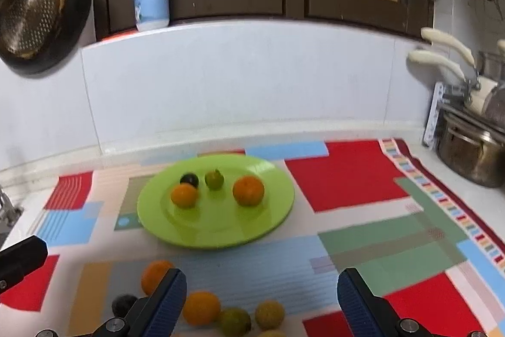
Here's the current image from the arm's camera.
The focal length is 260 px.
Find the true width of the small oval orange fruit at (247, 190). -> 4.2 cm
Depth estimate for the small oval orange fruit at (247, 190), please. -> 34.0 cm
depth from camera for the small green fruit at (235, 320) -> 20.2 cm
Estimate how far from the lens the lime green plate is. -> 33.0 cm
